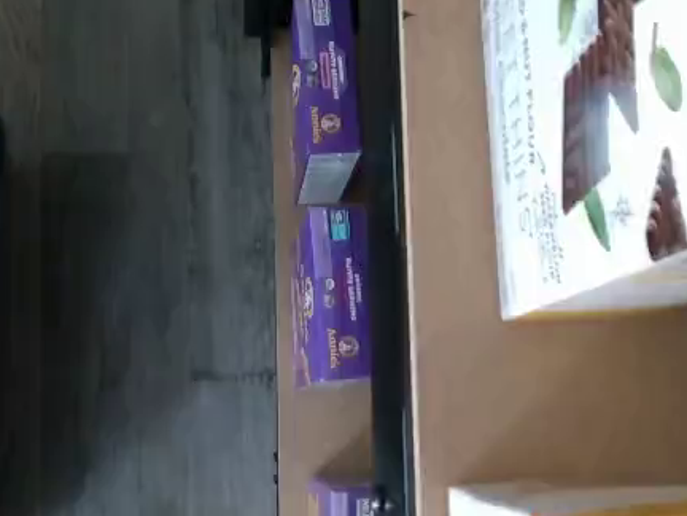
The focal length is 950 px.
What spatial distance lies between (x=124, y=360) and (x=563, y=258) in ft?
2.639

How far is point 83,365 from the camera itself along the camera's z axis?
99.0cm

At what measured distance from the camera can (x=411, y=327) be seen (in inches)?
12.03

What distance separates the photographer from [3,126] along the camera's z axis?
3.087ft

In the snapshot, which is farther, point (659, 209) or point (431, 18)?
point (431, 18)

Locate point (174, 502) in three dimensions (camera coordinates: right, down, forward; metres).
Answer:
(-0.167, 0.242, 0.979)

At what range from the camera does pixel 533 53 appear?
265 millimetres

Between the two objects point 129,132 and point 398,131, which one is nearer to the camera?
point 398,131

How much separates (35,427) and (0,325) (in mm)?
107

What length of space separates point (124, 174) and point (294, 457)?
347mm

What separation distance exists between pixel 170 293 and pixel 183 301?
0.015 meters

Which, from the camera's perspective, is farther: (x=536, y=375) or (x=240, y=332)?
(x=240, y=332)

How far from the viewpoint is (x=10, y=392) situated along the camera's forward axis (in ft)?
3.206

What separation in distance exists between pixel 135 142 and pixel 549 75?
2.740ft

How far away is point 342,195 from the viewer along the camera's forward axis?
3.261 ft

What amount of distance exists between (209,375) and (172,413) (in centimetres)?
5.1

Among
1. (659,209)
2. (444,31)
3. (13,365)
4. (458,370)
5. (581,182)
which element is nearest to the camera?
(659,209)

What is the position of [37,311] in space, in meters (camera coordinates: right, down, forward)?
(-0.305, 0.053, 0.994)

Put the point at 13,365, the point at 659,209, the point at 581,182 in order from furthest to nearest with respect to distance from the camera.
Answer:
the point at 13,365 → the point at 581,182 → the point at 659,209

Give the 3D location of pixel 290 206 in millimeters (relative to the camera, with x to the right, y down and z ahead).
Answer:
(-54, -53, 982)

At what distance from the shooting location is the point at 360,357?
751mm

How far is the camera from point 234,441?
3.267 ft

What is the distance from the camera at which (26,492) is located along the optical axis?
963mm
